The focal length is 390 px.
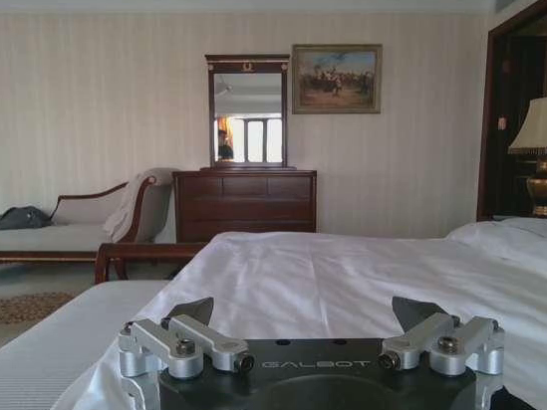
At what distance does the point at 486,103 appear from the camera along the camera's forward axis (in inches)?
133.49

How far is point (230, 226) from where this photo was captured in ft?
10.401

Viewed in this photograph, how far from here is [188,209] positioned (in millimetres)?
3160

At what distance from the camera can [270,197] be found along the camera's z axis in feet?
10.336

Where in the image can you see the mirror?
(249, 110)

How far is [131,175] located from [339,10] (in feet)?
7.746

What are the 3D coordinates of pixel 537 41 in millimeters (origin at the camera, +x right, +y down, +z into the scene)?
(2094, -1300, 3082)

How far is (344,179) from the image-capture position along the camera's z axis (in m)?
3.592

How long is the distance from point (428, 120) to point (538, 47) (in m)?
0.965

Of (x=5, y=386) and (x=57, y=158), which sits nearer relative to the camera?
(x=5, y=386)

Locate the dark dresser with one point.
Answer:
(245,202)

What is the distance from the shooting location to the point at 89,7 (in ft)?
11.378

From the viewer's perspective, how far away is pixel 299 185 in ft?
10.315

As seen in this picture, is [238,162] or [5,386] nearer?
[5,386]

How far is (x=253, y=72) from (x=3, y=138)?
7.653 ft

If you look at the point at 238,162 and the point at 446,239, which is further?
the point at 238,162

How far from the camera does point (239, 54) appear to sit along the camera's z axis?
11.463ft

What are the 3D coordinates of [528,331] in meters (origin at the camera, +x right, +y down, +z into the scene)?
(0.481, 0.240, 0.720)

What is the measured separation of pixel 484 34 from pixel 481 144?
38.13 inches
